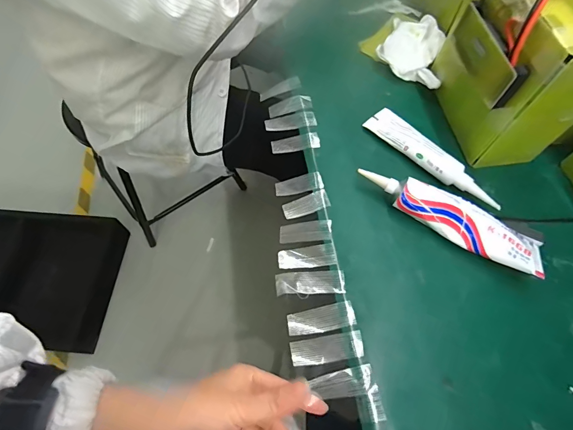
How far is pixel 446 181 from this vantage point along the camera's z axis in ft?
1.163

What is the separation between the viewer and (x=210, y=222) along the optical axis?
112.8 cm

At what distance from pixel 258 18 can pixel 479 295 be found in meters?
0.361

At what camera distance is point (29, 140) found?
4.495 ft

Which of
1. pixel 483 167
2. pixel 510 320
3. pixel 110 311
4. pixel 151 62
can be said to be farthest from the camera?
pixel 110 311

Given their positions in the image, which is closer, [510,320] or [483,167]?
[510,320]

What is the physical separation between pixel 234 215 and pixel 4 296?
2.248ft

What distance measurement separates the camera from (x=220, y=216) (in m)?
1.128

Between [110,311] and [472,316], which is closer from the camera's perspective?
[472,316]

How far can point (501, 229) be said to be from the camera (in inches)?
12.58

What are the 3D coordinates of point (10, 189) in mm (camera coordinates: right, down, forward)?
(-1124, -106, 1380)

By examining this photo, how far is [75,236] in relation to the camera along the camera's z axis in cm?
108.2

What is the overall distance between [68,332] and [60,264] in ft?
0.866

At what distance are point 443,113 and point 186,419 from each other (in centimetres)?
39.0

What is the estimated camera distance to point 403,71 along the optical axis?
16.23 inches

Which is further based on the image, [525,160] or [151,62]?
[151,62]

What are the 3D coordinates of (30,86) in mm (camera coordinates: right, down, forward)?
(-975, -492, 1275)

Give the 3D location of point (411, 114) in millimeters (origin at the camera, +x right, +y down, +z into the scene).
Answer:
(146, -119, 408)

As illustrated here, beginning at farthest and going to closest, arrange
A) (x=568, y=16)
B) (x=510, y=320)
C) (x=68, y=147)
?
1. (x=68, y=147)
2. (x=510, y=320)
3. (x=568, y=16)

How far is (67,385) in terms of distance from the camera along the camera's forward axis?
9.08 inches

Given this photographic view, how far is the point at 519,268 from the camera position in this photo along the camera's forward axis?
305 mm

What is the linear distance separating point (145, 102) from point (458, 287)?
553mm

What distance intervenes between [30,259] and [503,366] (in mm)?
1195
